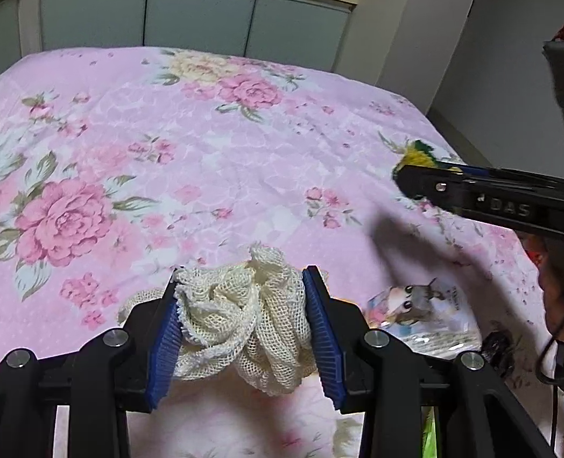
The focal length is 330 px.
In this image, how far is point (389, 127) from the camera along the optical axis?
0.416m

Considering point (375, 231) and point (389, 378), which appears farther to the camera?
point (375, 231)

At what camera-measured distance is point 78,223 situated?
0.200 metres

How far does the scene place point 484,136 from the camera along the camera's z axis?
1991 mm

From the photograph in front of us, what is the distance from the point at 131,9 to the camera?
79.3cm

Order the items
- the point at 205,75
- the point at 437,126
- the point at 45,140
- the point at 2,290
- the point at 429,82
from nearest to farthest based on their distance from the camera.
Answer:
the point at 2,290
the point at 45,140
the point at 205,75
the point at 429,82
the point at 437,126

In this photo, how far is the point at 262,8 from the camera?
942 millimetres

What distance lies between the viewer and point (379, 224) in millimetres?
286

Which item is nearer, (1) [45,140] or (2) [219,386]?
(2) [219,386]

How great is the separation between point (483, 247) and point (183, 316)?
0.317 meters

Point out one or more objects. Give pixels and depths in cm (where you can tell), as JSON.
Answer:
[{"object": "shiny printed wrapper", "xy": [421, 307], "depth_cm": 17.6}, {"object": "crumpled cream mesh net", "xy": [244, 323]}, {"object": "floral pink tablecloth", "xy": [136, 161], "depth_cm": 25.4}, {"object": "sponge", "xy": [418, 156], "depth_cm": 21.3}]

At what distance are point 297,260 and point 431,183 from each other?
0.105m

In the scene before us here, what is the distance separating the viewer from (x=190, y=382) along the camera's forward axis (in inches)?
6.25

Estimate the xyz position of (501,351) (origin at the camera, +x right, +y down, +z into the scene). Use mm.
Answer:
(144, 82, 171)

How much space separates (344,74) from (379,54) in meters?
0.214

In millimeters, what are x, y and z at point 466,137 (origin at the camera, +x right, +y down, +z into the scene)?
(1398, -633, 2131)

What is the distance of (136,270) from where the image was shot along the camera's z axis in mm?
194

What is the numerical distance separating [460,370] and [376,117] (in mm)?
416
